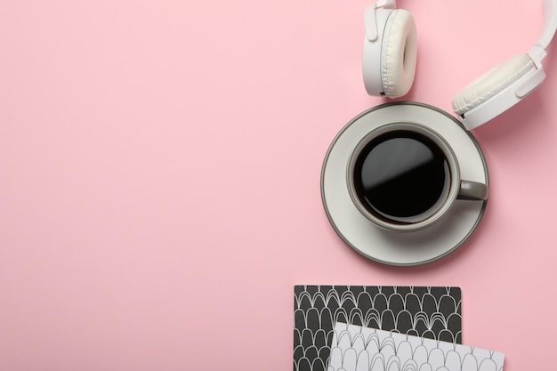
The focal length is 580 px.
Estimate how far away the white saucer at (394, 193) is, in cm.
78.6
